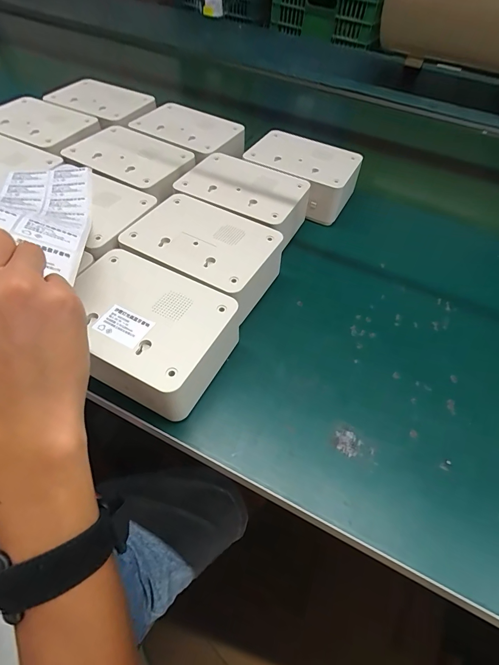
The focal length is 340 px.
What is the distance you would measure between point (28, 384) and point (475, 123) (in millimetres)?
908

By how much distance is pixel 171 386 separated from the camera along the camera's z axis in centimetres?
24.1

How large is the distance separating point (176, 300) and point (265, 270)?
0.094m

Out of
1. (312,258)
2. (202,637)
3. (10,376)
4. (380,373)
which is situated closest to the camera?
(10,376)

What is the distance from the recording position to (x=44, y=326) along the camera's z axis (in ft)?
0.589

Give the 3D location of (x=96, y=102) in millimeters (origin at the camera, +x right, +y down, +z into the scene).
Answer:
(-222, -333, 492)

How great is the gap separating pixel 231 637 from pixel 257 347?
601 millimetres

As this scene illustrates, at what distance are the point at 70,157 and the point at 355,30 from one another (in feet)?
4.804

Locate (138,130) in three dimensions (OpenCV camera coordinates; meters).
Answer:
(-0.148, -0.269, 0.455)

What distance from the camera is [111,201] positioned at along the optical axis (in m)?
0.365

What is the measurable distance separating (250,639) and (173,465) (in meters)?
0.358

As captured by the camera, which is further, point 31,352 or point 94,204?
point 94,204

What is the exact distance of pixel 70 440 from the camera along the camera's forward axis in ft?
0.600

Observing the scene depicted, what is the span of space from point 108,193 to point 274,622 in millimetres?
718

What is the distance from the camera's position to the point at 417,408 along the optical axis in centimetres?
30.3

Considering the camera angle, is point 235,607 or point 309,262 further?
point 235,607

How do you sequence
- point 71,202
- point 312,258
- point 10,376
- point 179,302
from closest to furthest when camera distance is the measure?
point 10,376 < point 179,302 < point 71,202 < point 312,258

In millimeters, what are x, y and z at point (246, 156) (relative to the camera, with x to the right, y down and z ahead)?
(-4, -224, 434)

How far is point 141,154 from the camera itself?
0.420 m

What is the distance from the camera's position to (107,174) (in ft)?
1.288

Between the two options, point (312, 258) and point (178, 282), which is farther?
point (312, 258)

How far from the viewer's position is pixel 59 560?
0.563ft

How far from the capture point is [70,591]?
17.3 cm
